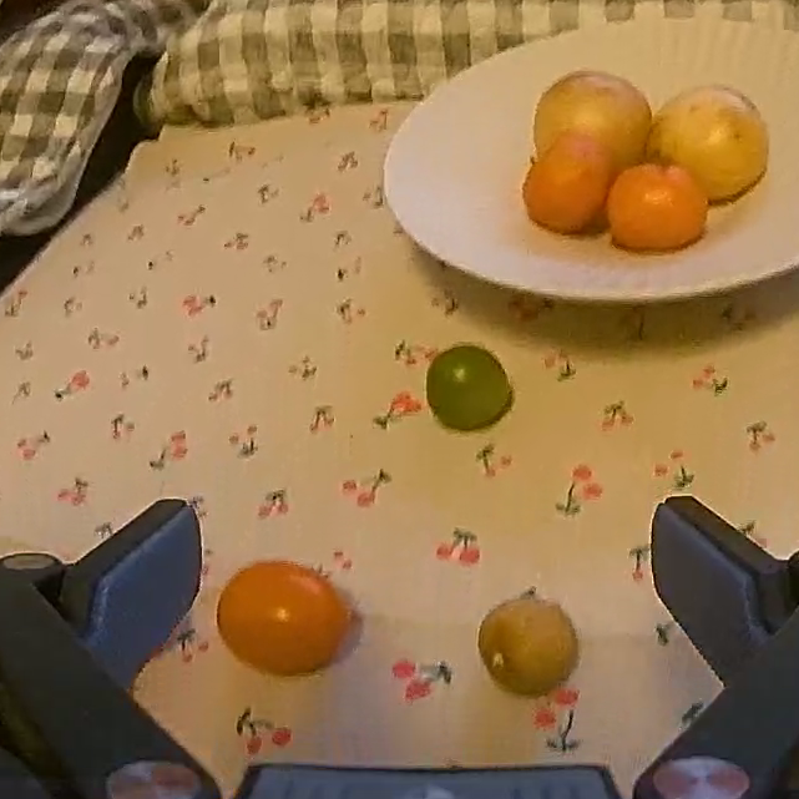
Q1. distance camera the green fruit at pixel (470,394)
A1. 0.305 meters

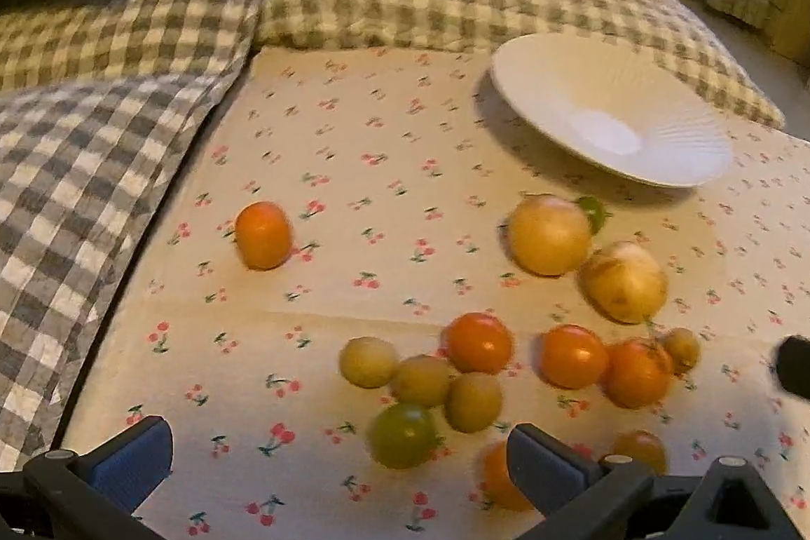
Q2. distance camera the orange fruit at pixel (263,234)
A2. 0.293 meters

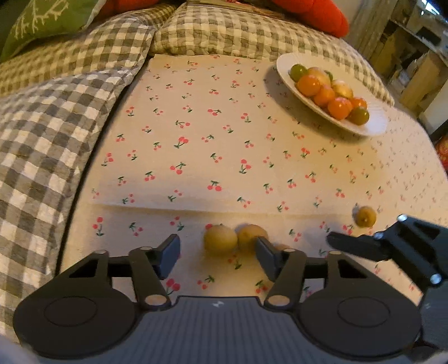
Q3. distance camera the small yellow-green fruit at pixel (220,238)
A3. 0.168 meters

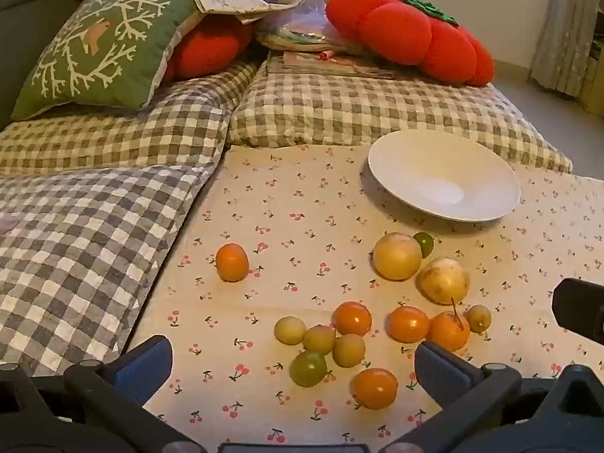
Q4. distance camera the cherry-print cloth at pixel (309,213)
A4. 0.472 meters

